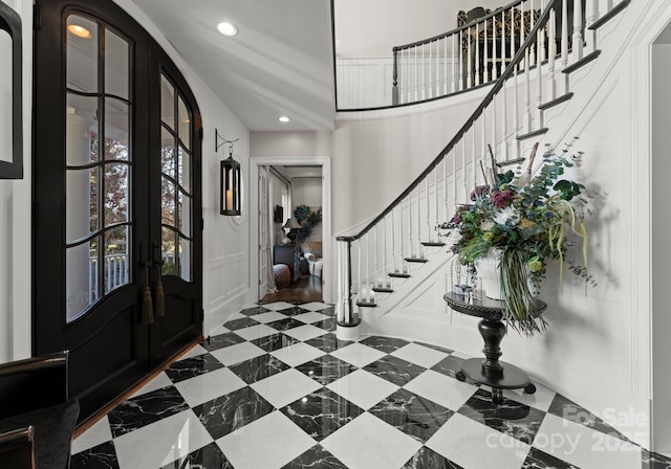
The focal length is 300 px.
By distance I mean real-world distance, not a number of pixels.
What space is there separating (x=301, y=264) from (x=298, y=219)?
1.48m

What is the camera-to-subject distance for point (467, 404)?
1.96 m

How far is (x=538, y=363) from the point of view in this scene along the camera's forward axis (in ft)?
7.22

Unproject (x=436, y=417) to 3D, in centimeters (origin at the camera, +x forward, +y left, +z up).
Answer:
(182, -61, -110)

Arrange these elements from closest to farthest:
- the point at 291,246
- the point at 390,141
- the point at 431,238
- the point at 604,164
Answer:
the point at 604,164 → the point at 431,238 → the point at 390,141 → the point at 291,246

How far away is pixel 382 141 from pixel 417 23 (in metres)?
2.64

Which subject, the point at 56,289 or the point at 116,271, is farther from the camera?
the point at 116,271

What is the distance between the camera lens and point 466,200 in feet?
9.84

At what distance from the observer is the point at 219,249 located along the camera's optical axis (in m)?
3.62

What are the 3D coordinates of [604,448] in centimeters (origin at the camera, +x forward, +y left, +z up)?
(154, -136, -109)

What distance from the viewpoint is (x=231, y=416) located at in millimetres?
1844

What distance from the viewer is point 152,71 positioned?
238 cm

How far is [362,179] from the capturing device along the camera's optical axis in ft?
15.2

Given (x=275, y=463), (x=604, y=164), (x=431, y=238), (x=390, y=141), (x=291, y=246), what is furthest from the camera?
(x=291, y=246)

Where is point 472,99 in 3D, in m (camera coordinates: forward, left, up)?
(4.13, -1.86, 1.83)

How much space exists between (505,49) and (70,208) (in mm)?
5518

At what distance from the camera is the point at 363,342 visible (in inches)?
119

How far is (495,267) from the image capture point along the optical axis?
78.2 inches

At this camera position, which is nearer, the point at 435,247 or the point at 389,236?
the point at 435,247

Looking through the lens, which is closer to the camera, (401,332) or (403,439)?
(403,439)

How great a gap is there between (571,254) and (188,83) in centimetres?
347

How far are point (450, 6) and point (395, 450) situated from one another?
664 cm

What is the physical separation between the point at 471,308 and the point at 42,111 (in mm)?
2631
